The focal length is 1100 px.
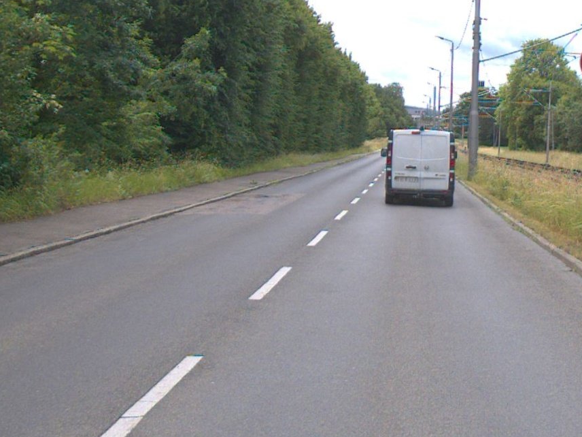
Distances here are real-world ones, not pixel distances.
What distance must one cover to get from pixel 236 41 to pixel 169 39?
4.34 m

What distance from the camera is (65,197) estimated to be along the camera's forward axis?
23037mm

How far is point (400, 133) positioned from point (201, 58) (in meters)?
18.1

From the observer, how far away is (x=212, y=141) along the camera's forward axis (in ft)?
150

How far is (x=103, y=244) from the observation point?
17976mm

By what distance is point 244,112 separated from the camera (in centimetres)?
5300

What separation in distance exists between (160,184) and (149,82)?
6811mm

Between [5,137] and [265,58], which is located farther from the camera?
[265,58]

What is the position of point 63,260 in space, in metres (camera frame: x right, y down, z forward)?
(-3.03, 0.52, 15.46)

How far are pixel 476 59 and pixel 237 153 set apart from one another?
11.9 metres

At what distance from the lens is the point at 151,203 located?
26669 mm

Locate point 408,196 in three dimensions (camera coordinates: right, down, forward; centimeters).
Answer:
(300, -53, 2819)

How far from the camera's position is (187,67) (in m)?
36.8

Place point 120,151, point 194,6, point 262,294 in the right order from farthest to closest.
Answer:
point 194,6
point 120,151
point 262,294

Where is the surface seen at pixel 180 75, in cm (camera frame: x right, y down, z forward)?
(-359, -448, 3662)

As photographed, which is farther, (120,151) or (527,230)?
(120,151)

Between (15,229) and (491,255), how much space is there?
7909 millimetres

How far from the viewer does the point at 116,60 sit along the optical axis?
101 ft

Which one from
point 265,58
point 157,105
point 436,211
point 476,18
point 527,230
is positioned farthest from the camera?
point 265,58

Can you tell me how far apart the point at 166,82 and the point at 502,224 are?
56.9 ft

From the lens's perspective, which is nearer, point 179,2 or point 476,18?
point 179,2

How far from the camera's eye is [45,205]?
71.0 ft

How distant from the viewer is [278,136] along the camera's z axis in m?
72.3
